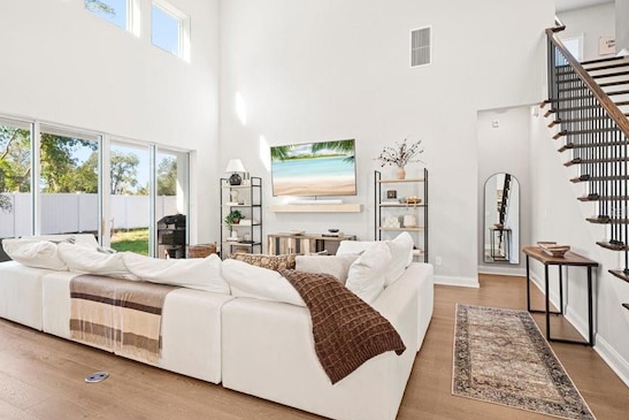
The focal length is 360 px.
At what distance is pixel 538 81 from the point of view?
516 centimetres

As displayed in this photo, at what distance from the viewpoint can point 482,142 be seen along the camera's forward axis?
656 centimetres

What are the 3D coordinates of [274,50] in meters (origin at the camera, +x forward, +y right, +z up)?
(6.85, -0.78, 3.05)

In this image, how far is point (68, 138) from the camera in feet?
15.4

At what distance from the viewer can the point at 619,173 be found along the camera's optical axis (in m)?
2.96

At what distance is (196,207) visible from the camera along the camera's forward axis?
6.76 meters

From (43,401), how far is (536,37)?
6632 mm

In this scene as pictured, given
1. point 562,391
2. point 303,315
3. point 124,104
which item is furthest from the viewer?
point 124,104

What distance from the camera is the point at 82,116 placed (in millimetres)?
4689

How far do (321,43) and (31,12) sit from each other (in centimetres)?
422

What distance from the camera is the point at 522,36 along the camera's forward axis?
17.1 ft

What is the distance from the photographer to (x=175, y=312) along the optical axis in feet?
7.75

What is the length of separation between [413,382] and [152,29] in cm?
643

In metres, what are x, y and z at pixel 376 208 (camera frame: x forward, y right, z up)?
(5.99, 1.01, 0.02)

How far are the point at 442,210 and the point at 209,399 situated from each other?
448 centimetres

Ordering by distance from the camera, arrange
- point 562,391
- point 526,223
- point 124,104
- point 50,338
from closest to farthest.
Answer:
point 562,391, point 50,338, point 124,104, point 526,223

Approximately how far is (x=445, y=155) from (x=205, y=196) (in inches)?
173

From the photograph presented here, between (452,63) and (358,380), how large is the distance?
17.0 ft

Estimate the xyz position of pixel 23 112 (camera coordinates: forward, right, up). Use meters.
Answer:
(4.03, -3.39, 1.14)

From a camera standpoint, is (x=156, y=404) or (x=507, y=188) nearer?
(x=156, y=404)

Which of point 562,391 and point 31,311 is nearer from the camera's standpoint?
point 562,391

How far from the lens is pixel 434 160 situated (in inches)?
223
